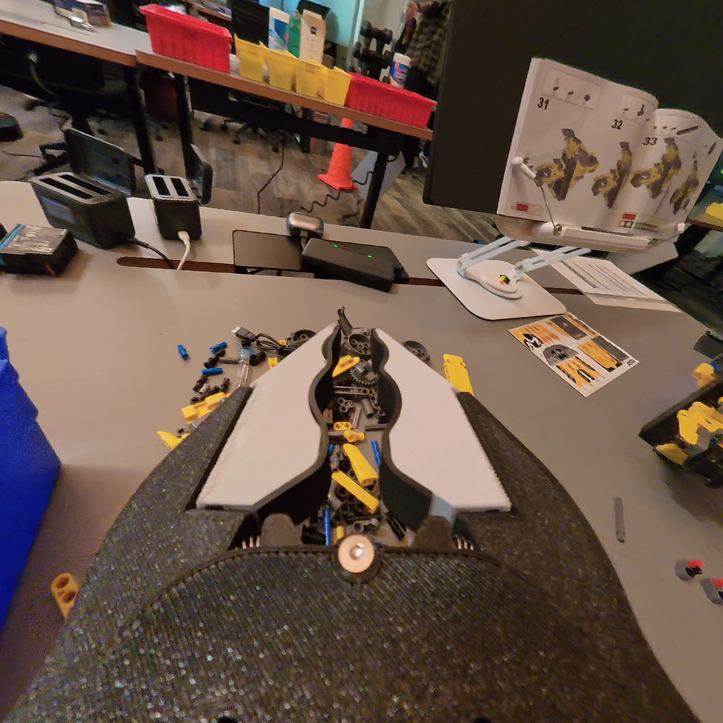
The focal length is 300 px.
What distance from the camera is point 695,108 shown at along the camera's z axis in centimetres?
35.9

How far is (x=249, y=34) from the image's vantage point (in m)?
2.60

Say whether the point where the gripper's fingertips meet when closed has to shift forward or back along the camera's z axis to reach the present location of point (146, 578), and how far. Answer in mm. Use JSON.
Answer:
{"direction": "back", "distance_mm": 101}

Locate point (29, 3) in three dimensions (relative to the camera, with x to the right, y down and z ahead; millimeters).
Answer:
(-1309, -1414, 1197)

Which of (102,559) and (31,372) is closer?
(102,559)

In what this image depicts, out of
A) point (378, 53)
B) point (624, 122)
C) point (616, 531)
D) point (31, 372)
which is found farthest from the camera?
point (378, 53)

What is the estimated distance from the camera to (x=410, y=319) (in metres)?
0.40

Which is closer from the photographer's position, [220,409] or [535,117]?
[220,409]

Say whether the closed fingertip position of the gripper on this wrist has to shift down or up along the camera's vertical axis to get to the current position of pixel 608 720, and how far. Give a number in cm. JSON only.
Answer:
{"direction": "down", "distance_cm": 5.8}

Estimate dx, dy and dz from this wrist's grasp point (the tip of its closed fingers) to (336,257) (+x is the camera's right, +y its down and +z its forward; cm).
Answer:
(-3.4, -12.8, 26.3)

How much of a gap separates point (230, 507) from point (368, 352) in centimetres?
26.0

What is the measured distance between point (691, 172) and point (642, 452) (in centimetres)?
37.3

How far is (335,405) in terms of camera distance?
0.834 ft

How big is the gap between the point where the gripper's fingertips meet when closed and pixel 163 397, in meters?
0.18

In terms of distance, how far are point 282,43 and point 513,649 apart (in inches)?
80.90

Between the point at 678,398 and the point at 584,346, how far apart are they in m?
0.13

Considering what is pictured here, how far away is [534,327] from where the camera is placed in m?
0.47

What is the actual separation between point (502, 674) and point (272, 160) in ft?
12.14

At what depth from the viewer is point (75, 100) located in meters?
1.19

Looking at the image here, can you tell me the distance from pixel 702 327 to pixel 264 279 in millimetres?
894

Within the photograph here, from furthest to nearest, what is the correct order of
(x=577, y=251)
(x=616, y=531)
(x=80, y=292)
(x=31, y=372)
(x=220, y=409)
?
1. (x=577, y=251)
2. (x=80, y=292)
3. (x=616, y=531)
4. (x=31, y=372)
5. (x=220, y=409)

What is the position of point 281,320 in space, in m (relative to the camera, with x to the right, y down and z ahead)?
(-0.087, -0.045, 0.331)

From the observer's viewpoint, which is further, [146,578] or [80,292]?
[80,292]

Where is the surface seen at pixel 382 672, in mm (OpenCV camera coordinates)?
(3, 41, 40)

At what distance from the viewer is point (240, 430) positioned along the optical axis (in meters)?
0.08

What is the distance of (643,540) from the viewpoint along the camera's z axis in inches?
10.07

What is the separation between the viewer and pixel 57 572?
0.16 meters
